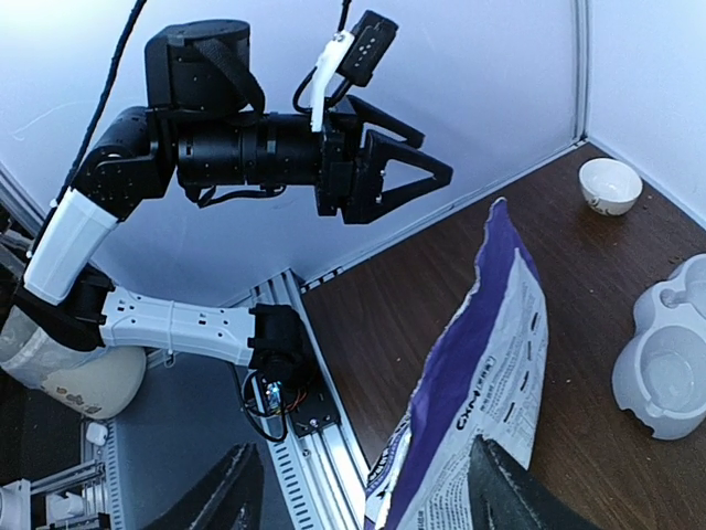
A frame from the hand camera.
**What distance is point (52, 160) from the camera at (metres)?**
Point (52, 160) sits about 0.415 m away.

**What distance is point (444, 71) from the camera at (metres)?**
Point (444, 71) sits about 0.556 m away.

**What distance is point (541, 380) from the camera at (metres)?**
Point (541, 380) sits about 0.321 m away.

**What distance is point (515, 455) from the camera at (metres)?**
Point (515, 455) sits about 0.296 m away.

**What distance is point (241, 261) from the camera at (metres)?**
Point (241, 261) sits about 0.660 m away.

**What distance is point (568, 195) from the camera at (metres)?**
Point (568, 195) sits about 0.625 m away.

